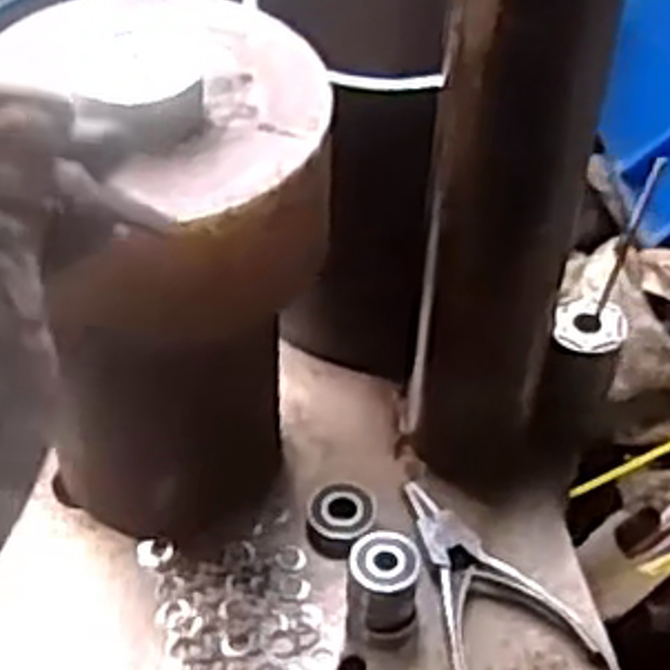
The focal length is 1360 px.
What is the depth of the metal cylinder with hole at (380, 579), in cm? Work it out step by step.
Edges: (384, 530), (384, 643)
Physical size ≈ 5.2 cm
Apparent size = 643 - 530 = 113 px
Depth = focal length × physical size / apparent size = 1360 × 5.2 / 113 = 62.6 cm
